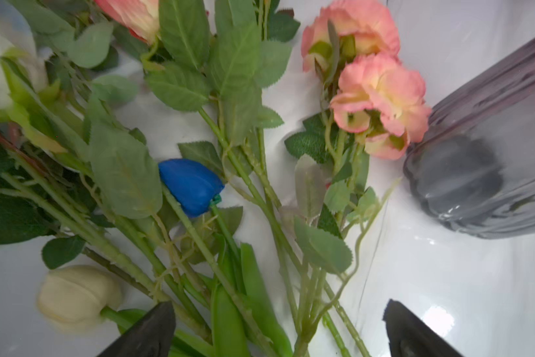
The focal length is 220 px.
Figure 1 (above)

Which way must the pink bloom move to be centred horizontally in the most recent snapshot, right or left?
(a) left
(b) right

b

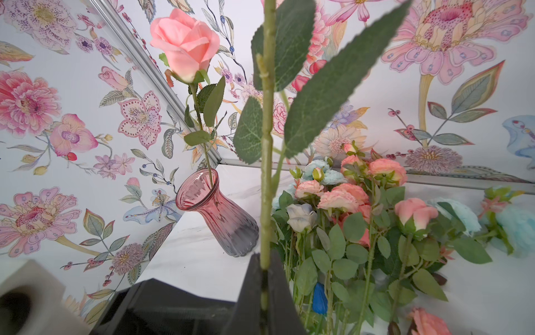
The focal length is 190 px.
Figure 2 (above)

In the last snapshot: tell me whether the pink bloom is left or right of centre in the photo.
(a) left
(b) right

a

